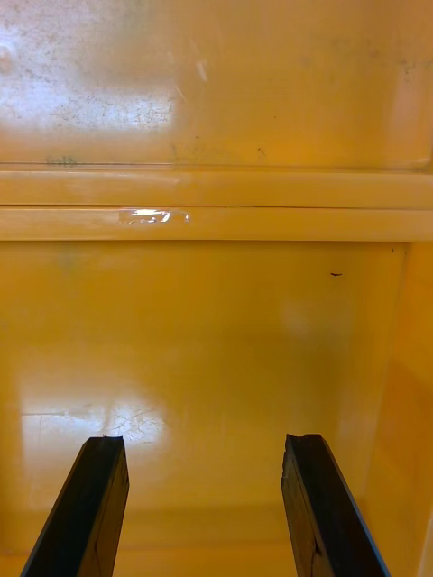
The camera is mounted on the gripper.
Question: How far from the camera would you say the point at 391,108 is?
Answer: Approximately 0.212 m

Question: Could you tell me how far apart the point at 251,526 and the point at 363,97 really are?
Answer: Approximately 0.331 m

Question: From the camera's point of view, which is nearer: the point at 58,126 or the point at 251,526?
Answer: The point at 58,126

